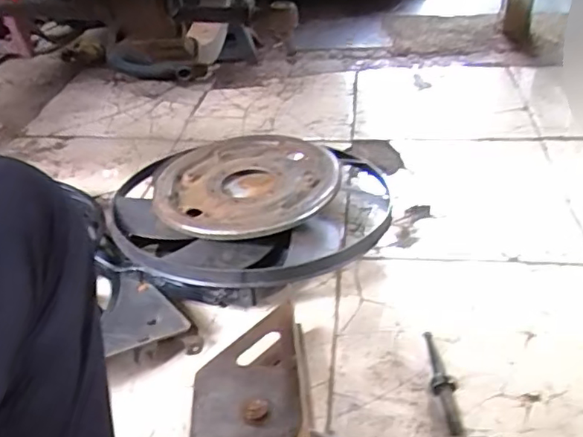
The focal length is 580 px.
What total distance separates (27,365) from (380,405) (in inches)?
17.91

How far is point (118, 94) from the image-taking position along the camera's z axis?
4.848ft

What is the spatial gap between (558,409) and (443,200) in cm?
42.3

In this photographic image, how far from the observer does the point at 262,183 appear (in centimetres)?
93.7

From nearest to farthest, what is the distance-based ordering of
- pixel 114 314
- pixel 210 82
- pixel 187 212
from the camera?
pixel 114 314, pixel 187 212, pixel 210 82

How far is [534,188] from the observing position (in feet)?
3.229

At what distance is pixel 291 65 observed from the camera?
5.111ft

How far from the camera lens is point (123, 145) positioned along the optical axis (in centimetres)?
128.9

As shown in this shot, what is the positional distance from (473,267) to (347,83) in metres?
0.661

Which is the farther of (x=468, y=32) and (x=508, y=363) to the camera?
(x=468, y=32)

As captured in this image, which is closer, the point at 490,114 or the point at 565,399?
the point at 565,399

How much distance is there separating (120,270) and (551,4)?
1.429 metres

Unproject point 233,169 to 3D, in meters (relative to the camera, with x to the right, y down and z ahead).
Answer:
(-0.099, -0.083, 0.982)

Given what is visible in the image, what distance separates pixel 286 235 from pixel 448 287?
25.1 cm

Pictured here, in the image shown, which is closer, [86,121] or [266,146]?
[266,146]

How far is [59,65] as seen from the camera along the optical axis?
1618 millimetres

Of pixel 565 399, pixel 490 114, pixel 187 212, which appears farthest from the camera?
pixel 490 114

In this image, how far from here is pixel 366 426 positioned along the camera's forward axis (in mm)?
688

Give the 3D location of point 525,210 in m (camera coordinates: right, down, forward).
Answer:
(0.386, -0.013, 0.953)

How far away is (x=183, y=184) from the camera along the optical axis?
0.952 metres

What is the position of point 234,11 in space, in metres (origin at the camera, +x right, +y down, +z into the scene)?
(-0.074, -0.268, 0.746)

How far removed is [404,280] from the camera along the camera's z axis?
89.0 centimetres

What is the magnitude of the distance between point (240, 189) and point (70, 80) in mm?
839
